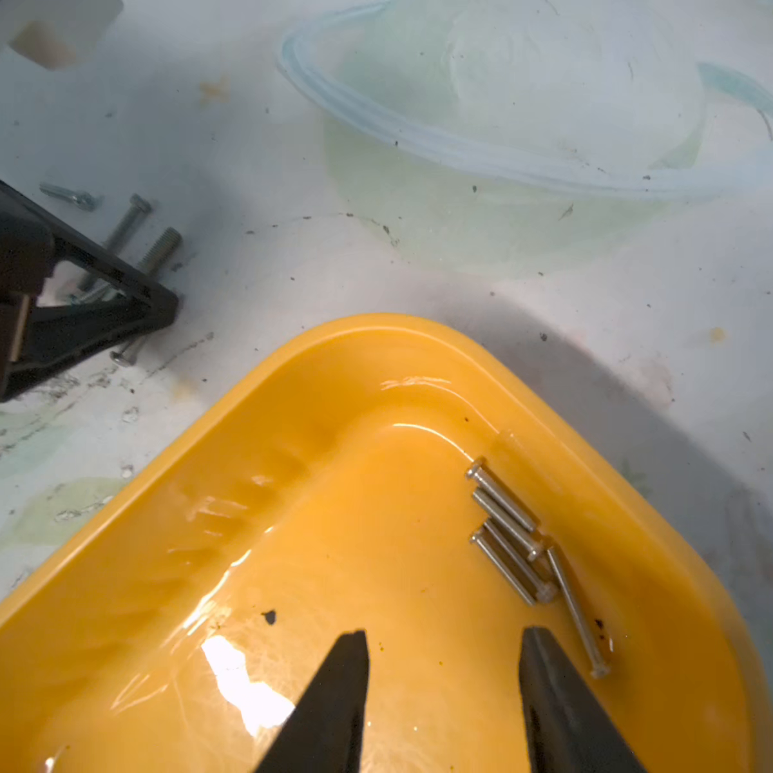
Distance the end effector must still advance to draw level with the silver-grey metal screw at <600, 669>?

approx. 3.7 cm

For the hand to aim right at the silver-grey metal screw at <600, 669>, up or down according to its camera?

down

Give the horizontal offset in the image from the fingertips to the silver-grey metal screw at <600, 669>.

right by 5.9 cm

